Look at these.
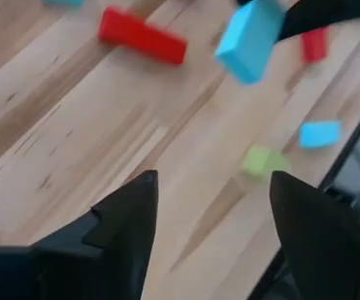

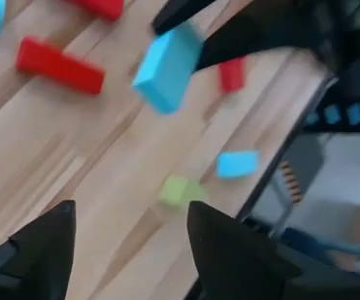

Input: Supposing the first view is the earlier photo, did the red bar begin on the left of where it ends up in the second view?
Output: No
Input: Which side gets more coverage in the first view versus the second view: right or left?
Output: Left
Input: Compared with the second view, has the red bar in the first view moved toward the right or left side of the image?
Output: Right
